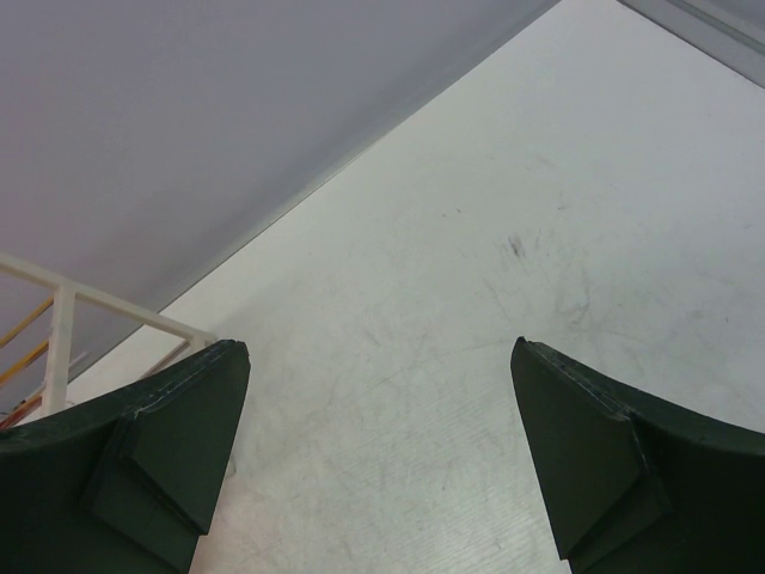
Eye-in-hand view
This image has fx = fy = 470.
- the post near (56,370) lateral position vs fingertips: 276 millimetres to the left
